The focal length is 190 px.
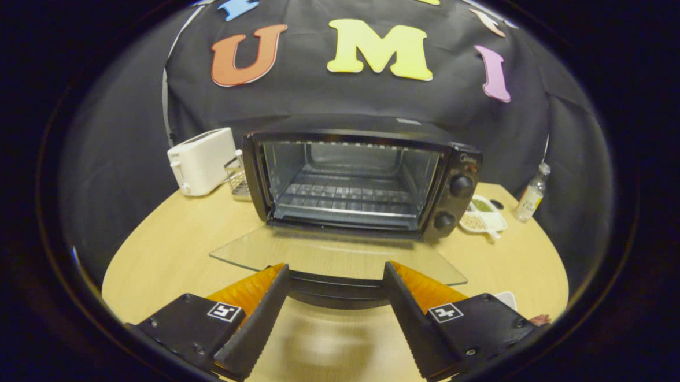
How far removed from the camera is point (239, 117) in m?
0.558

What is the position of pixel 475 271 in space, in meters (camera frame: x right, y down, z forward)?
(0.241, 0.163, 0.232)

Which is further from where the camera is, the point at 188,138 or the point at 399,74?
the point at 188,138

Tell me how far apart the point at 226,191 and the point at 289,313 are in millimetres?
417

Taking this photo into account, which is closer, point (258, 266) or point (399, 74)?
point (258, 266)

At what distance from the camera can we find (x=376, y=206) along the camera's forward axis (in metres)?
0.332

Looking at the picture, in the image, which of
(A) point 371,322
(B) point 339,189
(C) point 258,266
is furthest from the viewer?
(B) point 339,189

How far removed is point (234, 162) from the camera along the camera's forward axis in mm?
397

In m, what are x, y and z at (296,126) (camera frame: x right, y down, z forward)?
(-0.062, -0.106, 0.248)

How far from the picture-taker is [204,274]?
0.686 ft

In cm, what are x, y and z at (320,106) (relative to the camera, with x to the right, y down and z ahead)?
(-6.6, -32.5, 55.8)

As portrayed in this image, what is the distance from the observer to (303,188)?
36.7 cm

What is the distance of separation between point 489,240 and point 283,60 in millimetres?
848

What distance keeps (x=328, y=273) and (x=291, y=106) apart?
0.578 m

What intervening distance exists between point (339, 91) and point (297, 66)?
0.183 m

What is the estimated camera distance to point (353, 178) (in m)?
0.437

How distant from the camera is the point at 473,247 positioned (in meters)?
0.288

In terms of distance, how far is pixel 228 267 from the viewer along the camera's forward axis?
23.6 cm

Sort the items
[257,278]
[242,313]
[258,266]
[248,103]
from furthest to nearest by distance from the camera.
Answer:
[248,103], [258,266], [257,278], [242,313]

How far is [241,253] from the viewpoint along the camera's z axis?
269 mm

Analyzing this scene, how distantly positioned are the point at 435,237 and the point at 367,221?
5.01 inches

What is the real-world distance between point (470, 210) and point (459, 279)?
0.214m

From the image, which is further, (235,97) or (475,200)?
(235,97)
